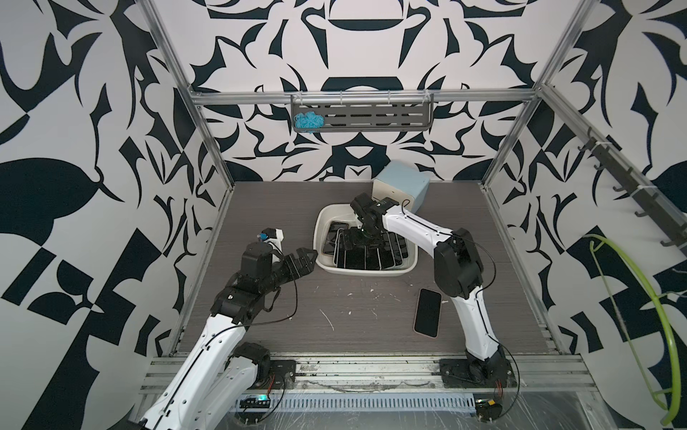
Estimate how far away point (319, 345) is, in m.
0.81
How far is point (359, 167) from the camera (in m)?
1.21
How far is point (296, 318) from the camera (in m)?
0.86
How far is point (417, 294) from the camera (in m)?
0.90
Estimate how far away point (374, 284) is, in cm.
92.4
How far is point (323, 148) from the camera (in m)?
1.13
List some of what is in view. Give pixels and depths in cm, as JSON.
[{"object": "blue crumpled cloth", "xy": [310, 122], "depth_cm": 92.2}]
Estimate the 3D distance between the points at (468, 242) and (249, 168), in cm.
96.8
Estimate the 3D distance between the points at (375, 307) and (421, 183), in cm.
46.7
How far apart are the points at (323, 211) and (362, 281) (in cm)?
29.2
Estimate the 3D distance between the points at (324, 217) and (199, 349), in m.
0.62
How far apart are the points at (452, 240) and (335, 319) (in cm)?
46.0
